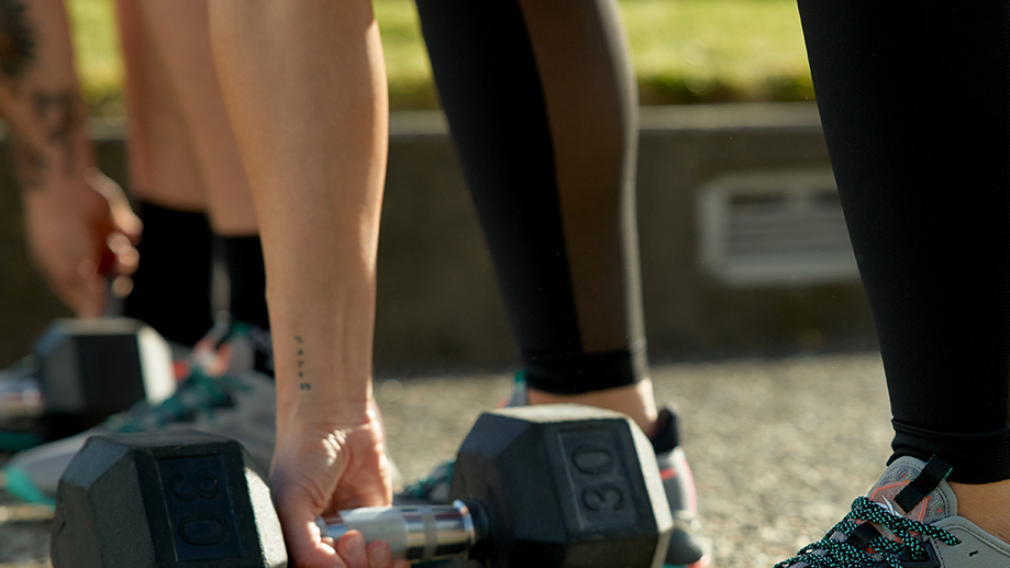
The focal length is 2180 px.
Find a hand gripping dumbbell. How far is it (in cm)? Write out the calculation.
Position in the image: (228, 560)
Edge pixels: (55, 565), (668, 511)
Size in pixels = sqrt((668 - 55)**2 + (565 - 511)**2) = 615 px
Physical size ~ 33.7 cm
Depth = focal length * physical size / size in pixels = 2180 * 33.7 / 615 = 119.5 cm
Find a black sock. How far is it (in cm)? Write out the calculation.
Position in the image: (171, 273)
Edge pixels: (168, 208), (177, 342)
Size in pixels = sqrt((177 - 168)**2 + (342 - 208)**2) = 134 px
Physical size ~ 12.4 cm
Depth = focal length * physical size / size in pixels = 2180 * 12.4 / 134 = 201.7 cm
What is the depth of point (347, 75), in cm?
125.0
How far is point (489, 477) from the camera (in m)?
1.263
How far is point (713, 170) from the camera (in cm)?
272.4
